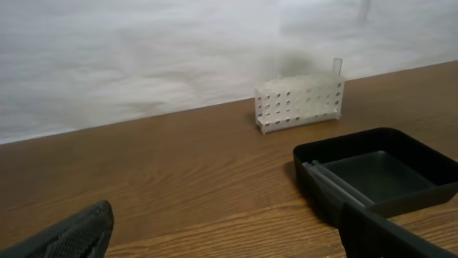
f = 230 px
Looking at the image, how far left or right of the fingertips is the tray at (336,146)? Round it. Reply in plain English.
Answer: It comes to 16 centimetres to the right.
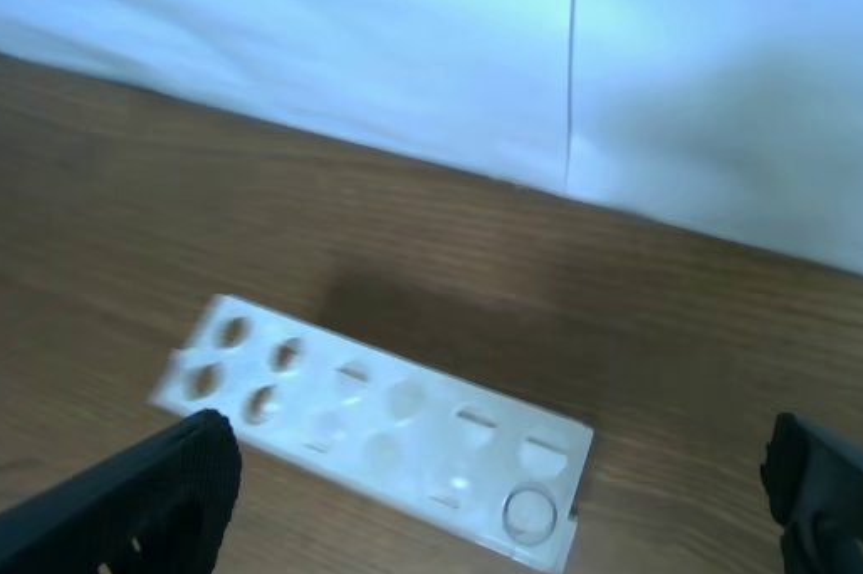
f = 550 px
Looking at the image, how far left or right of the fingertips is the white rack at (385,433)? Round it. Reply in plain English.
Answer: It comes to 5 centimetres to the left.
